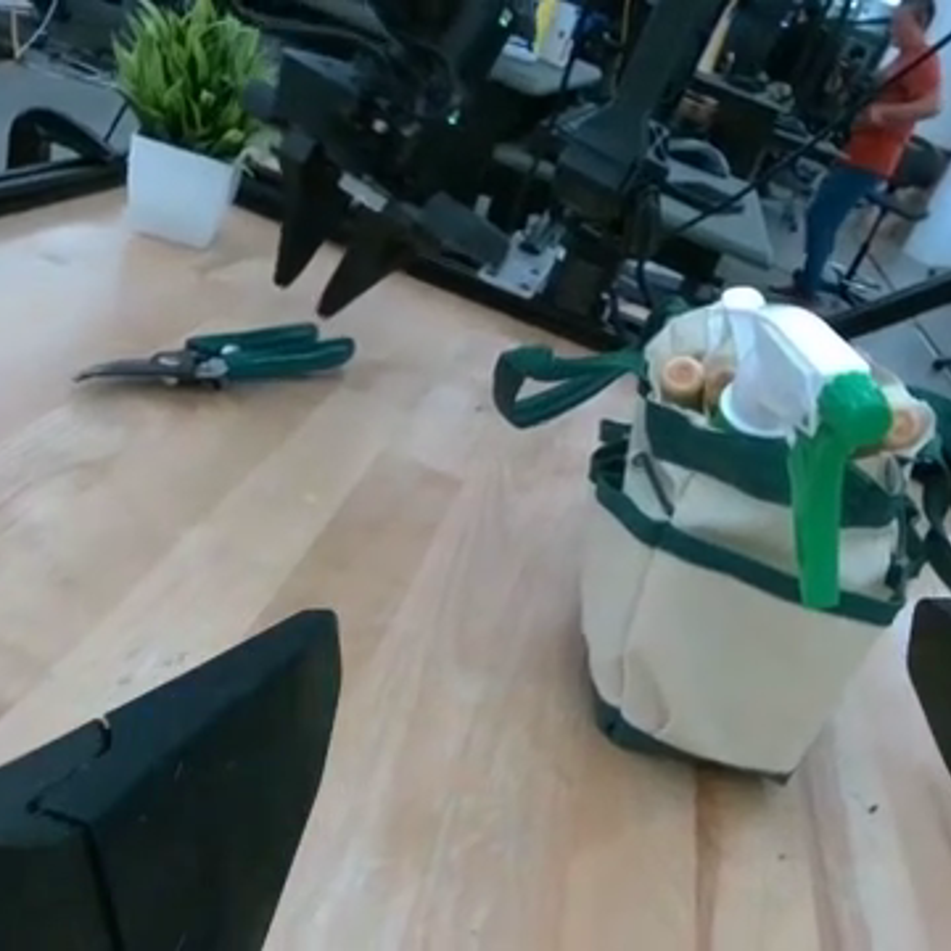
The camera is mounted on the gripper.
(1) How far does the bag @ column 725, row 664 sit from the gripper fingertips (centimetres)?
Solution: Close to 20.5 cm.
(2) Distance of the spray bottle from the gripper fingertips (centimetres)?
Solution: 14.5 cm, roughly.
